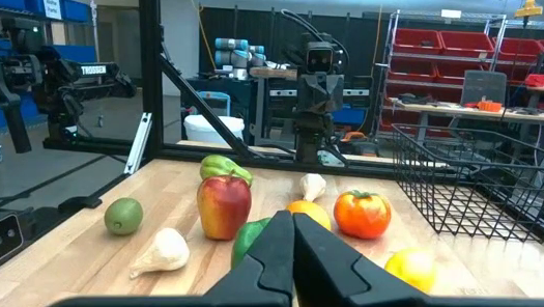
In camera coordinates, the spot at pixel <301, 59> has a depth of 633 mm.
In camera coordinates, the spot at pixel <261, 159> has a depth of 774 mm.
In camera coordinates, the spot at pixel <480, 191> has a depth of 721 mm.
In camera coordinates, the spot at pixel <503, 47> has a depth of 3887 mm.
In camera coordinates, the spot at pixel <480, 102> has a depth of 3208 mm.
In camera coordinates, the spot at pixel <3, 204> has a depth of 2336 mm.
